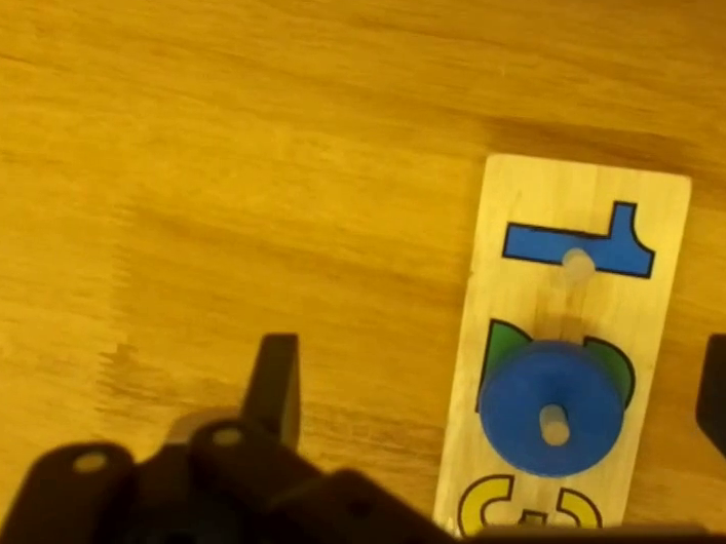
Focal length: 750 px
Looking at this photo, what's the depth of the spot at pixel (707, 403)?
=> 159 mm.
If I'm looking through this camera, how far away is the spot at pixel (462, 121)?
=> 206 mm.
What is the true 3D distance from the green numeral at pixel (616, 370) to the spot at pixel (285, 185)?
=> 108 mm.
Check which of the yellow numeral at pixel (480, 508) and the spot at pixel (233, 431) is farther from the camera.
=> The yellow numeral at pixel (480, 508).
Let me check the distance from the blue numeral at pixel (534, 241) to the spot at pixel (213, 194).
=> 94 mm.
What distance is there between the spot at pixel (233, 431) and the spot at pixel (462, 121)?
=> 123 mm.
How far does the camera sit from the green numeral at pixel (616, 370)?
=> 210 mm.
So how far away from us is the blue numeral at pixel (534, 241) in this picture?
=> 208 mm.
